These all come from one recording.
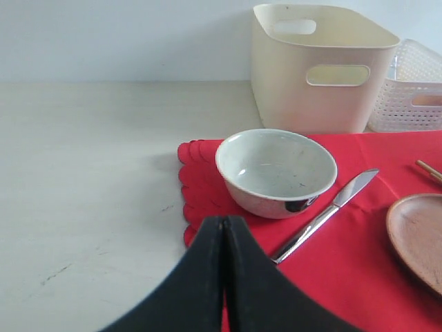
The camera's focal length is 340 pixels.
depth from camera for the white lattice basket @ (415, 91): 46.4 centimeters
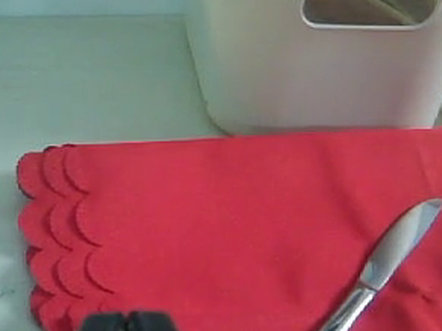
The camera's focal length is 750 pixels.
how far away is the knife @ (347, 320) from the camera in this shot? 36.0 centimeters
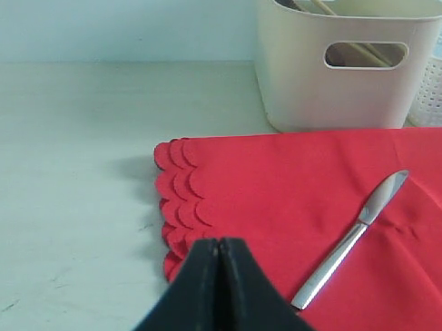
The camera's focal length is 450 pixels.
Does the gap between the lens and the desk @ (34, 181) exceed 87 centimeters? no
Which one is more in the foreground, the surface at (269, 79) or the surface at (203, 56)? the surface at (269, 79)
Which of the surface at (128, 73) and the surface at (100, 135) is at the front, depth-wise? the surface at (100, 135)
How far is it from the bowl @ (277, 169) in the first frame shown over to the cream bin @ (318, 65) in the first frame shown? 13.3 centimeters
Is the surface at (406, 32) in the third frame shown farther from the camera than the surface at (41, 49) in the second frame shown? no
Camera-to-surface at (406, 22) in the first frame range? 62.8 centimeters
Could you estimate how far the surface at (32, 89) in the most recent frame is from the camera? 56.3 centimeters
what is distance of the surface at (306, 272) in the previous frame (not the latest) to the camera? 38.8 centimeters
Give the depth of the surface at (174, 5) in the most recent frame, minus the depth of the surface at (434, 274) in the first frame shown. 31.1 centimeters
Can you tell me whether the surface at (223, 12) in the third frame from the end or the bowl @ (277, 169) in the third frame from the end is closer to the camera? the bowl @ (277, 169) in the third frame from the end
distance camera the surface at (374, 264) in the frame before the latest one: 39.8 centimeters
